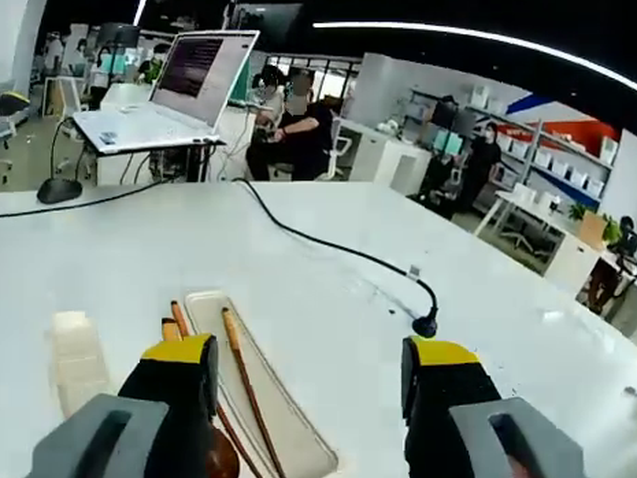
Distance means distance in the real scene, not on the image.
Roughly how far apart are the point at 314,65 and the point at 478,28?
143.59 inches

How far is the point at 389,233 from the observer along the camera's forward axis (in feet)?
2.141

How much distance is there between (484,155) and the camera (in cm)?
368.9

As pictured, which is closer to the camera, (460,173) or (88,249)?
(88,249)

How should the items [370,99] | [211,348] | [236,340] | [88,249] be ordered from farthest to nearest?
[370,99], [88,249], [236,340], [211,348]

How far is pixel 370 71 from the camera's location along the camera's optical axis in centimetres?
502.2

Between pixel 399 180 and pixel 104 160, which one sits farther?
pixel 399 180

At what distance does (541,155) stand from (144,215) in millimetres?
4933

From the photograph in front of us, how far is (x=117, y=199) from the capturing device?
1.441 feet

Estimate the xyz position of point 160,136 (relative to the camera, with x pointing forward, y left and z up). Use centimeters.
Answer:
(45.5, 29.4, 18.5)

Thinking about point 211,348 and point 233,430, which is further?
point 233,430

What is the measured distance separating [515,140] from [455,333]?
4.785 m

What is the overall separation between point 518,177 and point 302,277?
4680 mm

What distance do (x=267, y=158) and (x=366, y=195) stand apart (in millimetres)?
1564

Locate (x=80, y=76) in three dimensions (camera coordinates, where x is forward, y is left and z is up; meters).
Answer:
(2.686, 3.599, 2.324)

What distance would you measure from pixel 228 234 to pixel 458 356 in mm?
424

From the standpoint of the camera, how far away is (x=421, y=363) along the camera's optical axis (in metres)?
0.087

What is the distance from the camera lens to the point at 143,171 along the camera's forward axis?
1.902m

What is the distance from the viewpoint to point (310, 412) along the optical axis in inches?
9.05

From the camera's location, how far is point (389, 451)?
206 millimetres

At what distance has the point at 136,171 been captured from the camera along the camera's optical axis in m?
1.813

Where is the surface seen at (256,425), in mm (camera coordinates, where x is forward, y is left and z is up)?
(205, 50, -160)

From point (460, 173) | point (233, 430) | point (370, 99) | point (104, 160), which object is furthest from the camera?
point (370, 99)
